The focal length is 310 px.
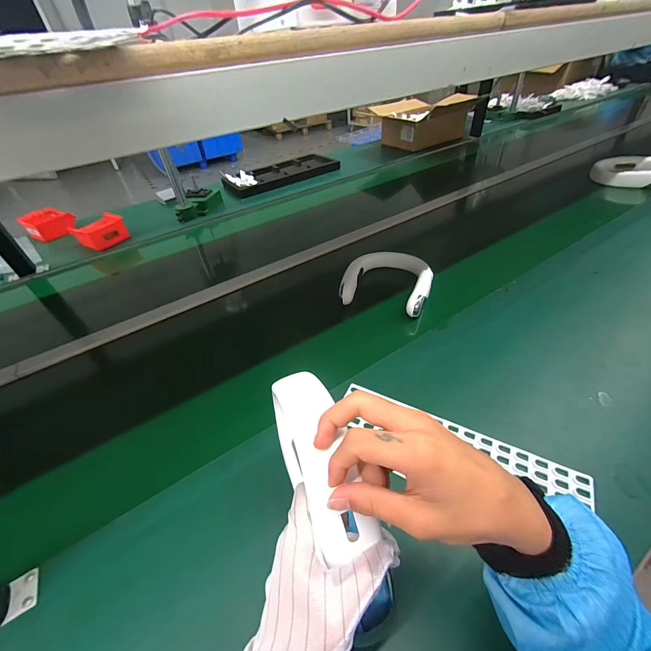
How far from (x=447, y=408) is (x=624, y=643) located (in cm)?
32.1

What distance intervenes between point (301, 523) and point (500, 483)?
0.135 meters

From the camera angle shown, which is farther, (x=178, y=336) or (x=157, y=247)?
(x=178, y=336)

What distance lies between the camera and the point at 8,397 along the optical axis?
0.874m

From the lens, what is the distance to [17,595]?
35.9 cm

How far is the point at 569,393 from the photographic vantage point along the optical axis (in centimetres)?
50.3

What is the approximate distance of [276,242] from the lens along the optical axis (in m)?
1.511

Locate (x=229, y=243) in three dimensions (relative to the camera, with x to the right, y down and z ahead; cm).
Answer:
(-41.0, -35.2, 133.2)

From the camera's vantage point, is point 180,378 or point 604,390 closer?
point 604,390

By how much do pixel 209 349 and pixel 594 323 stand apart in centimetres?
143.7

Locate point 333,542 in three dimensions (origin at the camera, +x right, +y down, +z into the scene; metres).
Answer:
(0.006, 0.156, 0.226)

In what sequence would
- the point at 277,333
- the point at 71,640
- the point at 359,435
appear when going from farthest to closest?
the point at 277,333 > the point at 71,640 > the point at 359,435

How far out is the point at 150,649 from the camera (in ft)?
1.069

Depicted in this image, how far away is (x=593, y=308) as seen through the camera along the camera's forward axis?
64.9cm

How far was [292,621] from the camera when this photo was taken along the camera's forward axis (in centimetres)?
19.5

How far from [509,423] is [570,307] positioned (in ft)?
1.147

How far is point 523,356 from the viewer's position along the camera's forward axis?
21.98 inches

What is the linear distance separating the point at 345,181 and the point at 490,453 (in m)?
1.414

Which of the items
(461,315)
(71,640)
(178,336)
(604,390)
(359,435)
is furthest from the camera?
(178,336)

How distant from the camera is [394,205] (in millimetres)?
1621

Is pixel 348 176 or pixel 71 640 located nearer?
pixel 71 640

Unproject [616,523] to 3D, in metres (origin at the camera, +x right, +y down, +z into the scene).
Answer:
(0.346, 0.236, 0.373)

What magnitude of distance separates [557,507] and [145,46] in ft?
1.452
